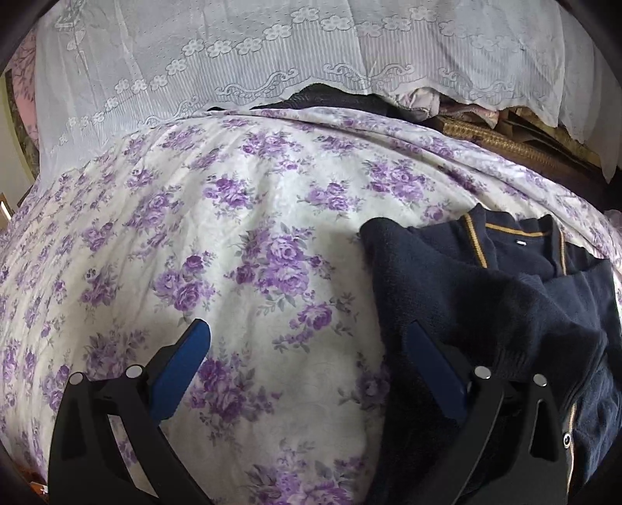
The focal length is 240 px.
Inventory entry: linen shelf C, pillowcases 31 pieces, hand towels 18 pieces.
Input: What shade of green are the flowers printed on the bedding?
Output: The flowers on the bedding are purple, not green.
Input: From the camera, how far is the white bedspread at column 241, row 241 in millimetres?
Output: 184
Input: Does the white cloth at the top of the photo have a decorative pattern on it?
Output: Yes, it has a lace-like pattern with small flowers.
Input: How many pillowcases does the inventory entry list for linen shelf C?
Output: The entry lists 31 pieces.
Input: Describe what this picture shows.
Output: A dark garment with yellowish trim lies on floral bedding, with a white lace-patterned cloth behind it and two dark gripper jaws in the foreground.
